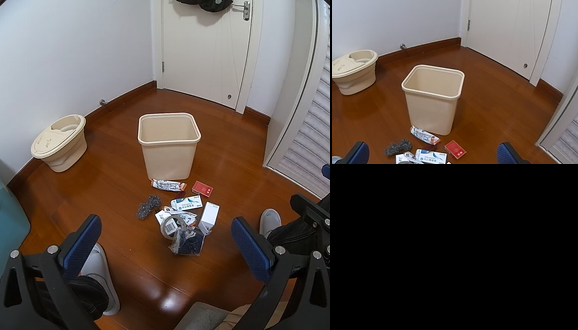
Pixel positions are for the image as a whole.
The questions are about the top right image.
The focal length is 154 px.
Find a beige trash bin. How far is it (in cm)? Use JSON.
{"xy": [432, 100], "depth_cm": 60.0}
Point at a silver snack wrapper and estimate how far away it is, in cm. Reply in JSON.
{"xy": [424, 135], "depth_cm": 69.8}
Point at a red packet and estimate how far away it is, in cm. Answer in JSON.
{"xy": [455, 149], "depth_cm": 66.0}
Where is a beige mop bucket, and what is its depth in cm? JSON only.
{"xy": [351, 70], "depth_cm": 81.7}
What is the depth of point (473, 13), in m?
1.331
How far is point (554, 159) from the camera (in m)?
0.574
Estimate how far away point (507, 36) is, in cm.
115.7
